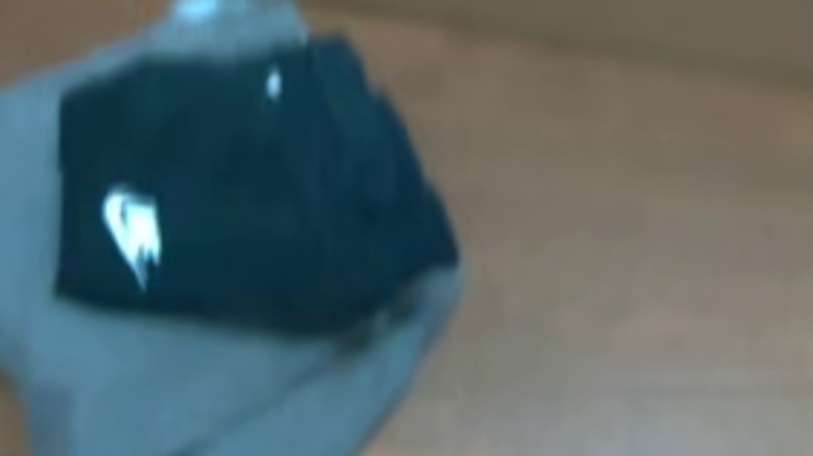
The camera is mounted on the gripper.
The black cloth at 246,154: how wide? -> I'd put it at 18.6 cm.
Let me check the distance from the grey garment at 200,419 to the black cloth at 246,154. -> I get 13.8 cm.
